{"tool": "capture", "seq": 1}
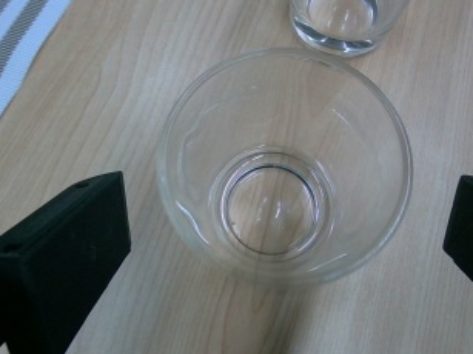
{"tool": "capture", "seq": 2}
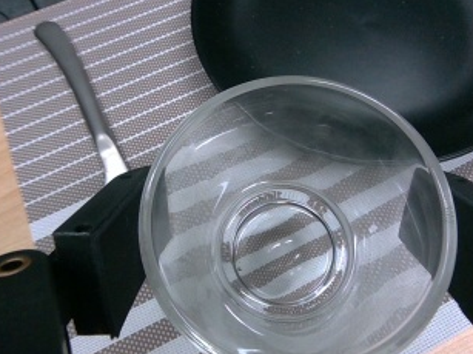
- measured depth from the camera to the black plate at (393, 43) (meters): 0.208
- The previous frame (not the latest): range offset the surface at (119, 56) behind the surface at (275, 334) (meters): 0.048
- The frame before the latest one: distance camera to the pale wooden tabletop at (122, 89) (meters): 0.202
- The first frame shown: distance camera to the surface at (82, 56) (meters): 0.209
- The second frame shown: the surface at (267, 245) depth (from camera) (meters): 0.159
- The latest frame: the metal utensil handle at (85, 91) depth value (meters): 0.213
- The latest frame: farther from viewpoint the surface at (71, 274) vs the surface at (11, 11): surface at (11, 11)
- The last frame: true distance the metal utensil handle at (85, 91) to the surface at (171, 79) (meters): 0.053
